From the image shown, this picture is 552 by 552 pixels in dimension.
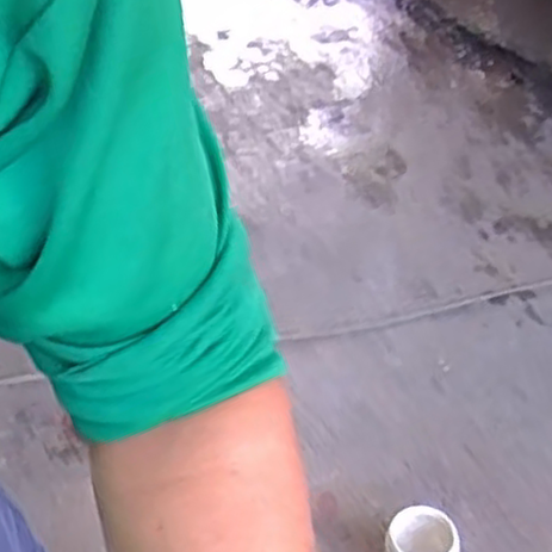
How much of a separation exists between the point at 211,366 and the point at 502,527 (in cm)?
115.8

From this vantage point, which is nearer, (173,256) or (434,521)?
(173,256)

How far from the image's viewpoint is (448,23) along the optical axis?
8.486ft

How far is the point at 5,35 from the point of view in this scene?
226 millimetres

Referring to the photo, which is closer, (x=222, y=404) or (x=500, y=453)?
(x=222, y=404)

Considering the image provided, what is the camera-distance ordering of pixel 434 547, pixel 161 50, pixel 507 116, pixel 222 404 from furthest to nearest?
pixel 507 116
pixel 434 547
pixel 222 404
pixel 161 50

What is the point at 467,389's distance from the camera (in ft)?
5.174

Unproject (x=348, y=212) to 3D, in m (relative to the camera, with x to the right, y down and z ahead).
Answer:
(0.163, -0.140, 1.996)

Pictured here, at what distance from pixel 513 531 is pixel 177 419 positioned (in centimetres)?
115.5

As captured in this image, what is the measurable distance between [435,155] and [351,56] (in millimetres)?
496

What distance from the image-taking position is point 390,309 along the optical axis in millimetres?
1766

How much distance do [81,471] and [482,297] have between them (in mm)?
836

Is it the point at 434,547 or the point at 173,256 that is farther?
the point at 434,547

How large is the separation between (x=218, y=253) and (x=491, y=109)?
202.4 cm

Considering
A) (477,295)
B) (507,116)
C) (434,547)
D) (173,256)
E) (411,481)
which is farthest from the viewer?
(507,116)

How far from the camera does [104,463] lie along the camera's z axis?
0.369 metres

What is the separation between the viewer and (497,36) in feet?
8.366

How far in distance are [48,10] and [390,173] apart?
1.855 m

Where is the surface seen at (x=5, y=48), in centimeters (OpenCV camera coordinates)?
(-6.9, -5.7, 22.9)

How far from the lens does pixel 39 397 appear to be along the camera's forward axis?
1.576 m

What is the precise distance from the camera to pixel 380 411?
1.580 m

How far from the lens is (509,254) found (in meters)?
1.862

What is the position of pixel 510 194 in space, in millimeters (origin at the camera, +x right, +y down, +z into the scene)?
(529, -182, 2009)
